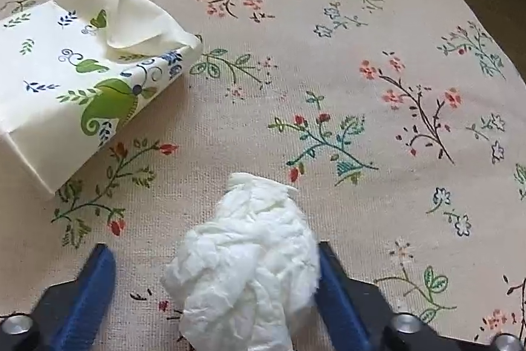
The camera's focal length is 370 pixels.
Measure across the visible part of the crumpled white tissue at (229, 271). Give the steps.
Actual span ≈ 4.0 cm
Edge pixels: (171, 260), (317, 288)
Apparent span = √((317 − 171)² + (288 − 260)²) = 149 px
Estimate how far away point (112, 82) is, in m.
0.115
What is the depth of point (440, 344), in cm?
6.4
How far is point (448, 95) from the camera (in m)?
0.154
